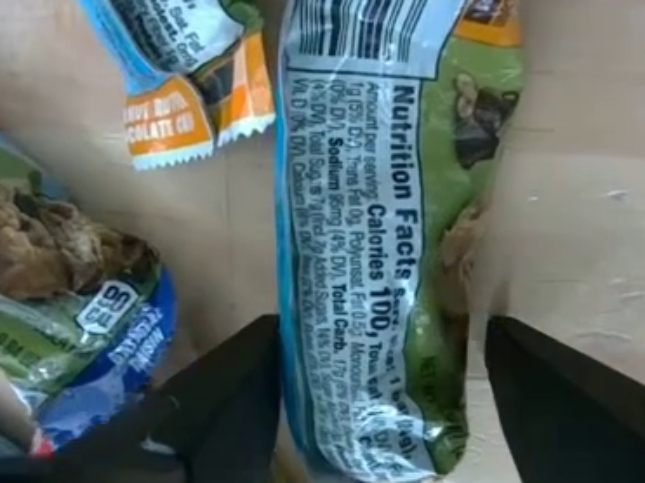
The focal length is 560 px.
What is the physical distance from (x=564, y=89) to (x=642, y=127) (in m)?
0.014

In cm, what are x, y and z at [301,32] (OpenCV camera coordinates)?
(-0.3, -3.0, 8.0)

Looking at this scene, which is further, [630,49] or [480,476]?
[480,476]

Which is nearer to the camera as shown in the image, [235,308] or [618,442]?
[618,442]

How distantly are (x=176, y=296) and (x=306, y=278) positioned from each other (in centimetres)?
4.1

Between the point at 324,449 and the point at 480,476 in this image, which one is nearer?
the point at 324,449

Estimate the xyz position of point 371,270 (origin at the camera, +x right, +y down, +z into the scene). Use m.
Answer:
(0.008, 0.004, 0.087)

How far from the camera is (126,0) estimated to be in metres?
0.081

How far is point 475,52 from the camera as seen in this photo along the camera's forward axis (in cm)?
8.0

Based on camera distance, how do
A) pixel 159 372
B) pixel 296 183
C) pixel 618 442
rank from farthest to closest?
1. pixel 159 372
2. pixel 296 183
3. pixel 618 442

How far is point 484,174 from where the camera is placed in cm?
8.7

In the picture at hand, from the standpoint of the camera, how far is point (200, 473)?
61 millimetres

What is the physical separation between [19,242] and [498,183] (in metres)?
0.083

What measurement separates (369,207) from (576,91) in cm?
4.0

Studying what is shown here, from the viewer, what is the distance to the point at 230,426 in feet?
0.232

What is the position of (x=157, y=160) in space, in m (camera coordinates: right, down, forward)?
(-0.029, -0.014, 0.100)

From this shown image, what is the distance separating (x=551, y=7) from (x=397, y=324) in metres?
0.055

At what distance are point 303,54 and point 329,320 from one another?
40 millimetres

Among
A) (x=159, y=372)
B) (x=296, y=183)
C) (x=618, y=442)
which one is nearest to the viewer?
(x=618, y=442)

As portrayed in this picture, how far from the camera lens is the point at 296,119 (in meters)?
0.083

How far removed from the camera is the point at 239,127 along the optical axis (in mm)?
84

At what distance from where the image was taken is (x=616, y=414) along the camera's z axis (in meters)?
0.066

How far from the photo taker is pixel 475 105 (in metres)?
0.083
